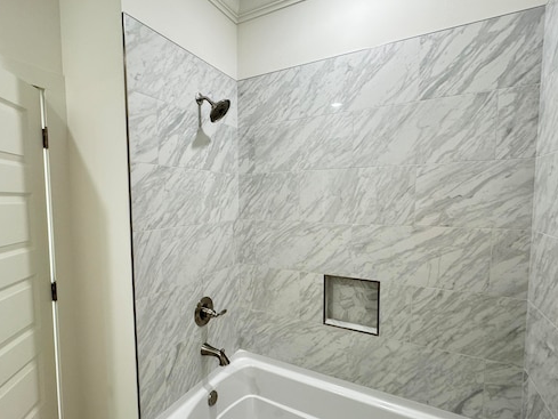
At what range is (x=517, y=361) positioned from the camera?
1302 mm

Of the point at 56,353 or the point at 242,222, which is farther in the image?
the point at 242,222

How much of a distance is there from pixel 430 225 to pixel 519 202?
33 cm

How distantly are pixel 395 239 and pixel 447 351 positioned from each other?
1.87 ft

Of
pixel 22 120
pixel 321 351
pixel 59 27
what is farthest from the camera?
pixel 321 351

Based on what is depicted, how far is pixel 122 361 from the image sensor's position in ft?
3.80

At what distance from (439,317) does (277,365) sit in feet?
3.20

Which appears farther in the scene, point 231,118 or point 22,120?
point 231,118

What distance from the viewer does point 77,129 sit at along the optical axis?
48.4 inches

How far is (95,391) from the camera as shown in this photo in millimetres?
1249

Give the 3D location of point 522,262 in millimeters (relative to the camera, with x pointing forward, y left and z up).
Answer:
(1291, -1017, -227)

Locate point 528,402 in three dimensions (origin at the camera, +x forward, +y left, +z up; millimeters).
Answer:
(1241, -1020, -801)

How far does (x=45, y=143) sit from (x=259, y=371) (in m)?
1.71

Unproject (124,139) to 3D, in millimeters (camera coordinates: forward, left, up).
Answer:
(1101, 642, 285)

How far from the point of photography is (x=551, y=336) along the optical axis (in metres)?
1.07

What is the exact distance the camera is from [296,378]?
166 cm

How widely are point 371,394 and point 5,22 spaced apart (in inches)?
96.1

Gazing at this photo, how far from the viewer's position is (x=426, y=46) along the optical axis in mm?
1391

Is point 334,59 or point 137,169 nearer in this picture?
point 137,169

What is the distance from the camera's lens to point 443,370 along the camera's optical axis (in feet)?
4.62

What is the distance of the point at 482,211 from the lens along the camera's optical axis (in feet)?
4.37

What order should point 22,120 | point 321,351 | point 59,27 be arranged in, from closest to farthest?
point 22,120 → point 59,27 → point 321,351

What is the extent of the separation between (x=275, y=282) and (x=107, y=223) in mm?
1020
